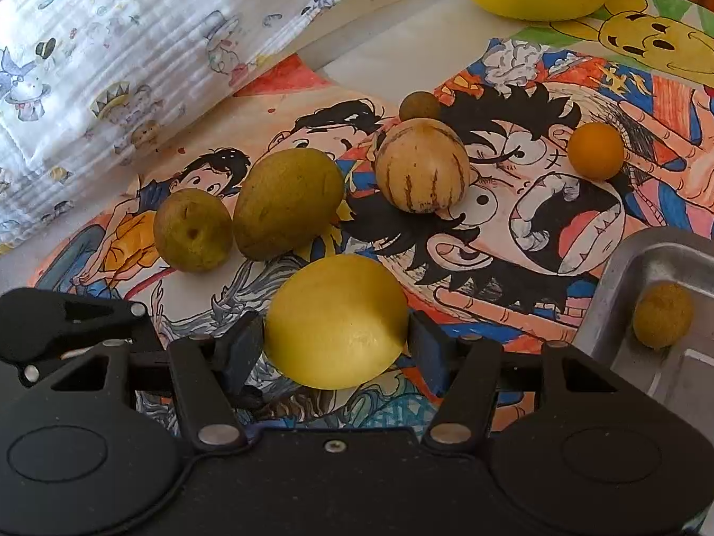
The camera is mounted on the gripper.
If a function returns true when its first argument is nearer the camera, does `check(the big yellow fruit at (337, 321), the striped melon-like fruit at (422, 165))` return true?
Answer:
Yes
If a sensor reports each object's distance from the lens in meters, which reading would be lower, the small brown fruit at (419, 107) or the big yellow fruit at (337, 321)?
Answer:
The big yellow fruit
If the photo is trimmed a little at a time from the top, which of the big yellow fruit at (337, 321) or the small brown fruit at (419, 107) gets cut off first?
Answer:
The small brown fruit
